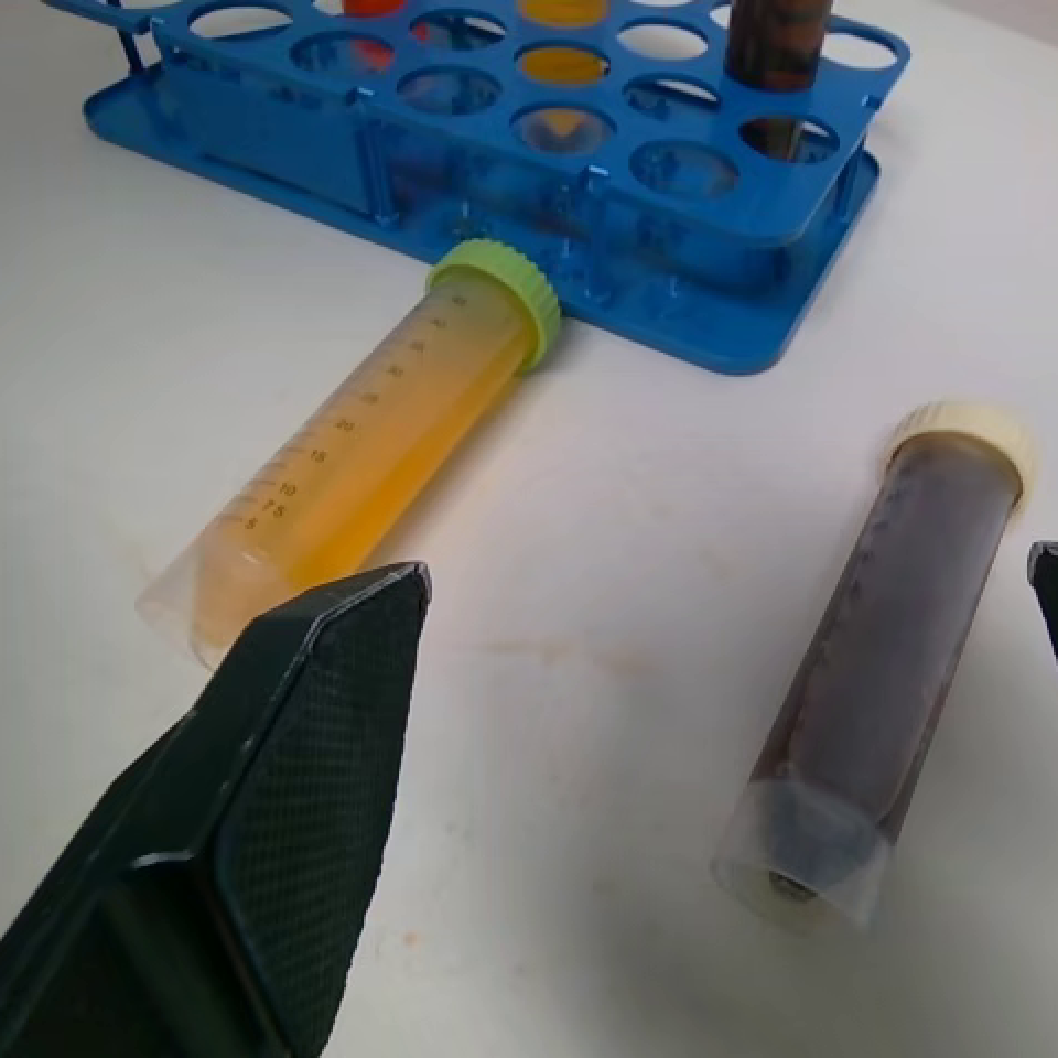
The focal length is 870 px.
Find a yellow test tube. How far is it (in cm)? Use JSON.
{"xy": [307, 519], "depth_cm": 17.8}
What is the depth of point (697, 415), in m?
0.23
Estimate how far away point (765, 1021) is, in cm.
14.5
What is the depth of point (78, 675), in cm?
17.3
